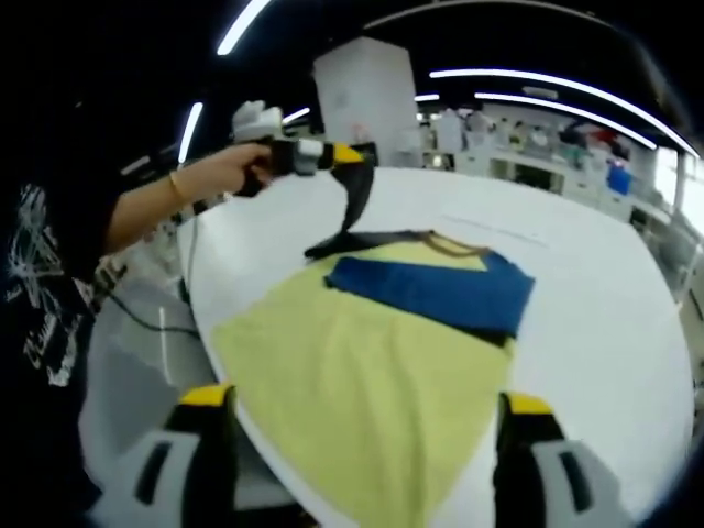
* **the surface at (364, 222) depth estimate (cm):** 56.8
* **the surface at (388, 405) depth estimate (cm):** 19.5
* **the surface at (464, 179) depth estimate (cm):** 87.4
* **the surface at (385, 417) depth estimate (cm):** 18.5
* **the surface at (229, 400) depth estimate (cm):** 8.5
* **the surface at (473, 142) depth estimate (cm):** 190.0
